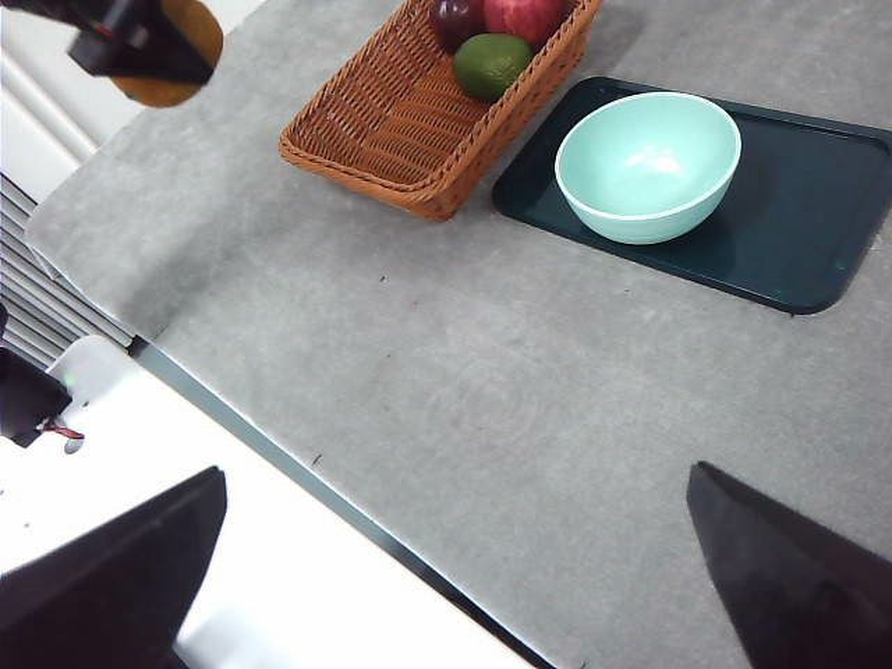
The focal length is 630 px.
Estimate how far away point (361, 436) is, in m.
0.45
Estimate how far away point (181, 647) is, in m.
0.40
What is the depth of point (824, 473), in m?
0.34
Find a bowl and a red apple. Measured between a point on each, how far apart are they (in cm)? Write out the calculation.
Bowl: pixel (646, 166), depth ≈ 48.1 cm
Red apple: pixel (463, 27), depth ≈ 58.5 cm
Offset across the image ≈ 20.9 cm
Depth offset = 58.5 - 48.1 = 10.4 cm
Total distance = √(offset across the image² + depth offset²) = √(20.9² + 10.4²) = 23.3 cm
